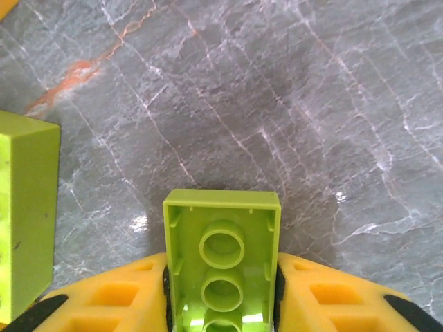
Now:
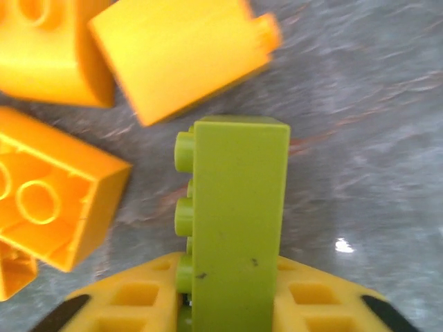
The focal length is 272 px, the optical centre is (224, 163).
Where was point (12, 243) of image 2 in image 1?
out of view
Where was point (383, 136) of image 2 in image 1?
[168, 39]
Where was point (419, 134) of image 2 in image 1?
[202, 30]
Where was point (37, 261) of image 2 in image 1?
out of view
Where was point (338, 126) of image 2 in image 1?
[121, 37]
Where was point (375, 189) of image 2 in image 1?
[178, 100]
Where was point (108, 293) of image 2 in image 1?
on the gripper
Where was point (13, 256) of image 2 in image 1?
out of view
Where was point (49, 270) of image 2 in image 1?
out of view
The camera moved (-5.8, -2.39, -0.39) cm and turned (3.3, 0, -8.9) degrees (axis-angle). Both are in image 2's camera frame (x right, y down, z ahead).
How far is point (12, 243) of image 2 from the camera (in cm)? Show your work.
Same point in image 1: out of view, so can't triangulate
Depth ≈ 7.9 cm
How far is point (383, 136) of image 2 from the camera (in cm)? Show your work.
Same point in image 1: (168, 39)
Lens distortion: small
With the camera's turn undone = (168, 39) rotated by (-3.3, 0, 8.9) degrees = (188, 50)
Disparity in x = 188 - 383 = -195 px
Pixels from centre = 188 - 224 = -36 px
Depth = (focal length · move right - pixels from centre · move ahead) / disparity = (272 · (-5.8) - (-36) · (-0.39)) / (-195) = (-1577.6 - 14.04) / (-195) = -1591.64 / (-195) = 8.2 cm
